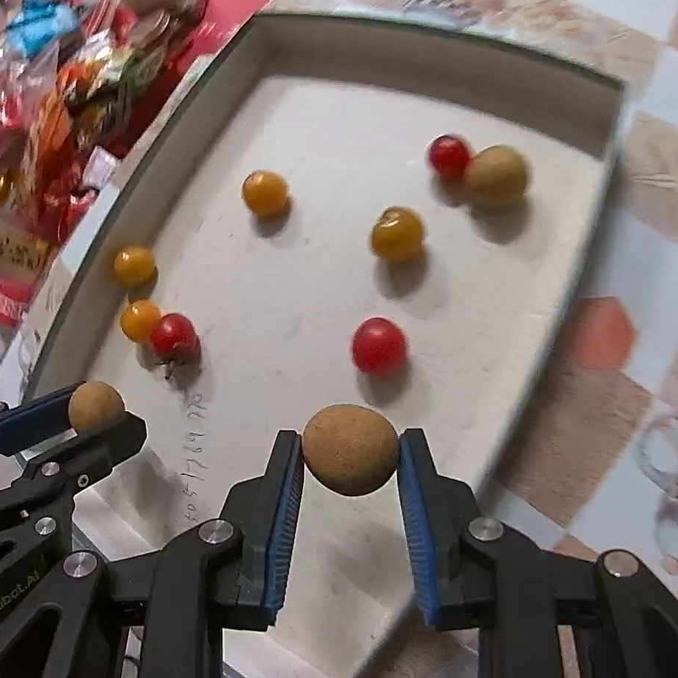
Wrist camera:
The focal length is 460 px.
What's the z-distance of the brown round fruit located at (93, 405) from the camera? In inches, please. roughly 6.3 inches
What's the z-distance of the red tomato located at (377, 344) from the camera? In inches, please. roughly 6.5 inches
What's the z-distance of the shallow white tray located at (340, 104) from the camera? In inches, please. roughly 8.7 inches
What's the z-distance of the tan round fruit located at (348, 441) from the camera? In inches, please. roughly 4.4 inches
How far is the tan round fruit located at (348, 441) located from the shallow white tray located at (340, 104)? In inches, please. roughly 7.3 inches
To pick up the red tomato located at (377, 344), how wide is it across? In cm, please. roughly 2.0 centimeters
